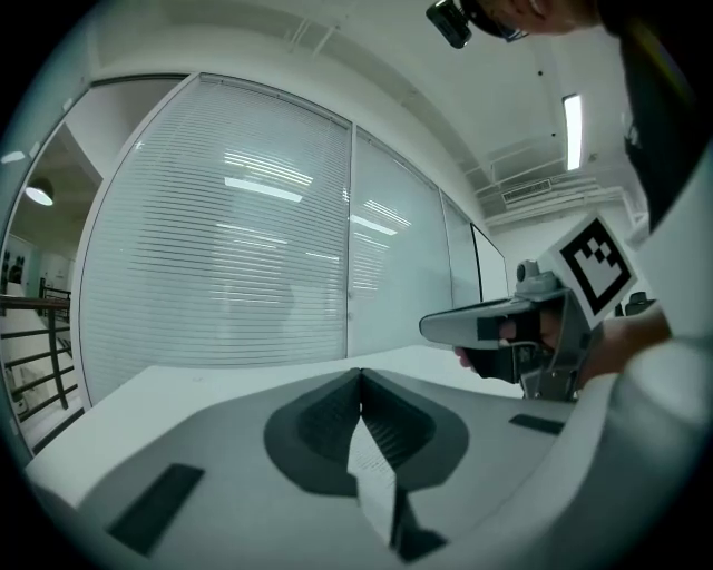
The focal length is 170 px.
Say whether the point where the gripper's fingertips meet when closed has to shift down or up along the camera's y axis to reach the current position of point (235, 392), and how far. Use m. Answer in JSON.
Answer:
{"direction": "down", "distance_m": 0.205}

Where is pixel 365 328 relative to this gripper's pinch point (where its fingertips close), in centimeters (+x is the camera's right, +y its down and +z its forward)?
(3.3, 15.3, 66.6)

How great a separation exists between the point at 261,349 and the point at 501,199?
3838mm

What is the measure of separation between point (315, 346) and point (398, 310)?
49.6cm

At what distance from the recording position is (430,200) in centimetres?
130.4

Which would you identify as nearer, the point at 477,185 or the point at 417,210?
the point at 417,210

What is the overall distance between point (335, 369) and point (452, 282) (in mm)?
1257

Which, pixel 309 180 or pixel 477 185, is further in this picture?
pixel 477 185

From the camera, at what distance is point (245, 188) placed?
517 millimetres

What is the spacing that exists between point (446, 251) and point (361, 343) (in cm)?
111.4

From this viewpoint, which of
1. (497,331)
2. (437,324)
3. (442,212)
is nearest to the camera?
(497,331)

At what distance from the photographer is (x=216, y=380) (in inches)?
13.53

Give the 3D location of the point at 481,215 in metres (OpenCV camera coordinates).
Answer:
(2.111, -1.189, 2.351)

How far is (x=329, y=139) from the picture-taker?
0.762m

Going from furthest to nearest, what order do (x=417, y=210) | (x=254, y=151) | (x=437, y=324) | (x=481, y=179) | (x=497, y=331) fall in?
1. (x=481, y=179)
2. (x=417, y=210)
3. (x=254, y=151)
4. (x=437, y=324)
5. (x=497, y=331)

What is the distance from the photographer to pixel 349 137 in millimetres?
850

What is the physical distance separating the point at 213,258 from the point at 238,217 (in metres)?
0.172

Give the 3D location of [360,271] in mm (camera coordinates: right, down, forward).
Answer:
(14, -67, 791)

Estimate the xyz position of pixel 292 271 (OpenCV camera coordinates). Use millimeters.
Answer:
(-246, -54, 612)

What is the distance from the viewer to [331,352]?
0.668 meters

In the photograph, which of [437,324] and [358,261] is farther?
[358,261]

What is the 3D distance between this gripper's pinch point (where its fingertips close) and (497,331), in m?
0.108

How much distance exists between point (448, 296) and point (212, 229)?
5.008 ft

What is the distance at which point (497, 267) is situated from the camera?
1269 mm

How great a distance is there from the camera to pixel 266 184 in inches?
22.32

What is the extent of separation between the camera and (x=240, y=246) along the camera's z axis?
505 millimetres

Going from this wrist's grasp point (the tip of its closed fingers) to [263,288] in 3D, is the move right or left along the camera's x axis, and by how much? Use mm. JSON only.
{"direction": "left", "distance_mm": 336}
